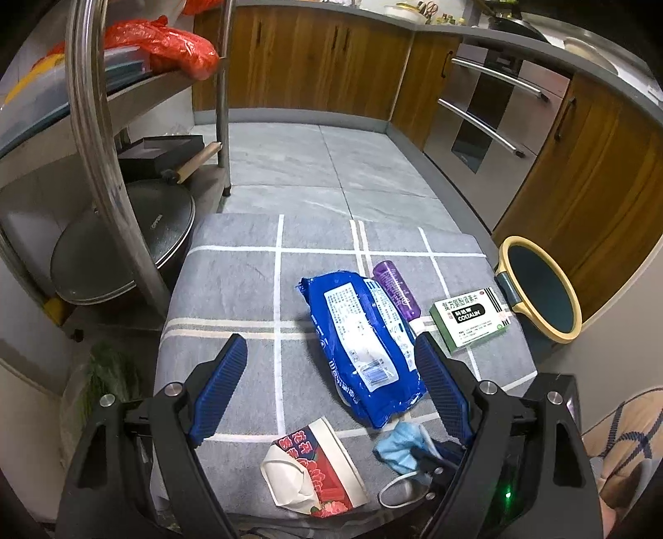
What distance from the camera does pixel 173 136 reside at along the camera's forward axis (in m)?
0.552

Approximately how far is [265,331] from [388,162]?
45.32 inches

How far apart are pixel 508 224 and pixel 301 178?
751mm

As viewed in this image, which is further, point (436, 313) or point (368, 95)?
point (368, 95)

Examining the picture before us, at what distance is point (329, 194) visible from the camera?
882 millimetres

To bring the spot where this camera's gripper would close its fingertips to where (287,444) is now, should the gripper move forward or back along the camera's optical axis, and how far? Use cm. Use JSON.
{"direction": "forward", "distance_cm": 5.6}

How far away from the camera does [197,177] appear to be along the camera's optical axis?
64.8cm

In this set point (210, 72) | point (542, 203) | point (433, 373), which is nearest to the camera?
point (433, 373)

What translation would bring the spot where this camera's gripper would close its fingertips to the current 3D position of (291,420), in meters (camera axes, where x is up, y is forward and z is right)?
(-0.109, 0.084, -0.035)

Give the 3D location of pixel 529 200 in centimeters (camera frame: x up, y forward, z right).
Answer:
(20.6, 54.5, 58.2)

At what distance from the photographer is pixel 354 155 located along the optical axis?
1.148 metres

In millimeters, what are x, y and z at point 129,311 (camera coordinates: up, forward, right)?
(-66, 322, -328)

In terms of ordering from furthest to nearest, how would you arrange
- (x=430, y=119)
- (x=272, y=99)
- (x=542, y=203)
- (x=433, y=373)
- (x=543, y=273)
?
(x=272, y=99), (x=430, y=119), (x=542, y=203), (x=543, y=273), (x=433, y=373)

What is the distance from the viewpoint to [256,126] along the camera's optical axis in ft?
4.108

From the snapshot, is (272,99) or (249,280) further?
(272,99)

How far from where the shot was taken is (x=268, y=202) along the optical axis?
79.7 cm

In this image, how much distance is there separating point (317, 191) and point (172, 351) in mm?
762

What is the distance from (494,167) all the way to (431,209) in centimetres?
32.8

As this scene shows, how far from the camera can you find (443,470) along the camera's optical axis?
0.490 ft

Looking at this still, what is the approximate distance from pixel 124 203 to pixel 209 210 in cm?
39.6

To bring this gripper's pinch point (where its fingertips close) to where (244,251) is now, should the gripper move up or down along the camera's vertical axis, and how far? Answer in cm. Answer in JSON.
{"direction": "up", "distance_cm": 6.3}

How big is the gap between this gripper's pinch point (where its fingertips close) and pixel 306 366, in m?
0.142

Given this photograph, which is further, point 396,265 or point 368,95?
point 368,95

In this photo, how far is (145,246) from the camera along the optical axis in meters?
0.245

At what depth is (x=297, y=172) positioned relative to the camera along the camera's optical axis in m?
0.949

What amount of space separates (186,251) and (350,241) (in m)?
0.261

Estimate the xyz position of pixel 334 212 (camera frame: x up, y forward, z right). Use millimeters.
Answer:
(193, 816, 19)
